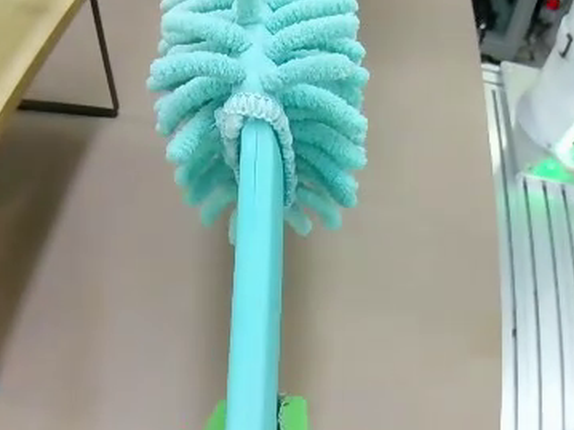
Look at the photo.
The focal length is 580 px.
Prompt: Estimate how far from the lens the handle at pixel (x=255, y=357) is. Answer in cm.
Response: 11.6cm from the camera.

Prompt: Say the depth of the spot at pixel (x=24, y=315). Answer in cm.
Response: The spot at pixel (x=24, y=315) sits about 44.1cm away.

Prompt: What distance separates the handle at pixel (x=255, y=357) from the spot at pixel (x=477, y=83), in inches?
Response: I get 23.7in.

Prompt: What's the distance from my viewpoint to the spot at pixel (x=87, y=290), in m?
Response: Somewhere near 0.460m.

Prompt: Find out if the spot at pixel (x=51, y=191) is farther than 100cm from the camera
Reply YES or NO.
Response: NO

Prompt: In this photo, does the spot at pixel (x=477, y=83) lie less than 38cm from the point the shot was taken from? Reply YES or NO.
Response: NO

